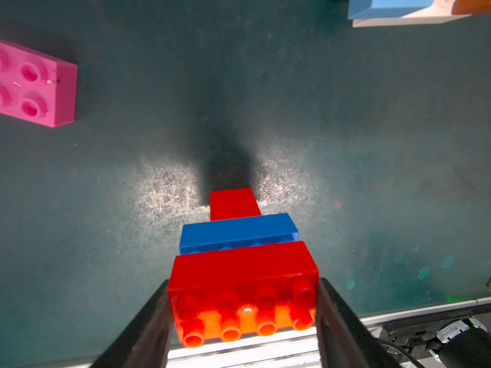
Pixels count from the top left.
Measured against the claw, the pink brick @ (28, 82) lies left.
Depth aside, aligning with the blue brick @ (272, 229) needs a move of 1.5cm right and 2.1cm up.
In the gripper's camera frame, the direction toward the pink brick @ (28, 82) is up.
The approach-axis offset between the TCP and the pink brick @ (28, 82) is 5.0cm.
